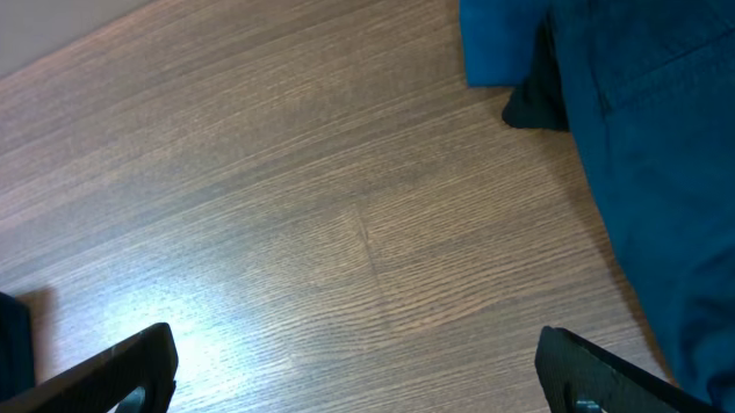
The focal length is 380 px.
how far between point <149, 299> and point <523, 372>
A. 28.1 cm B. 13.1 cm
-> A. 28.1 cm
Is point <523, 372> nearer than 39 cm to the camera or not?
A. No B. Yes
-> B. Yes
Is it point <431, 258> or point <194, 86> that's closer to the camera?
A. point <194, 86> B. point <431, 258>
-> B. point <431, 258>
Distance from camera: which is greater, point <682, 244> or point <149, 299>?
A. point <149, 299> B. point <682, 244>
-> A. point <149, 299>
What's the range from the camera to point <394, 215>?
A. 27.5 cm B. 130.8 cm C. 12.6 cm D. 60.0 cm
-> A. 27.5 cm
camera to point <401, 226> distance pls
A. 42.4 cm B. 17.5 cm C. 27.2 cm D. 11.2 cm
-> C. 27.2 cm
